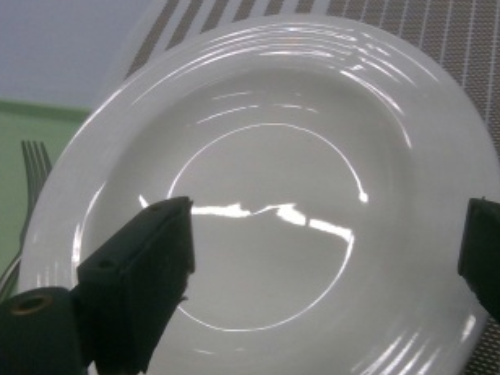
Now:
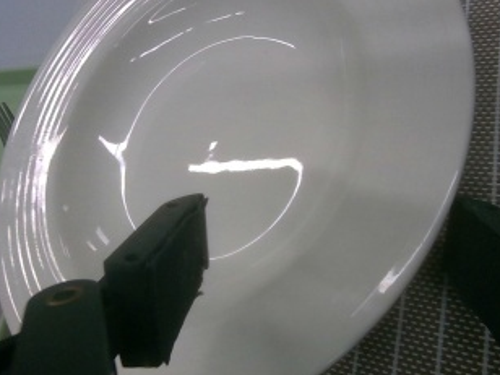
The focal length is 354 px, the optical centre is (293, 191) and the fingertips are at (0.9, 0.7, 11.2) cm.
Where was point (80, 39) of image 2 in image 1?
[132, 91]
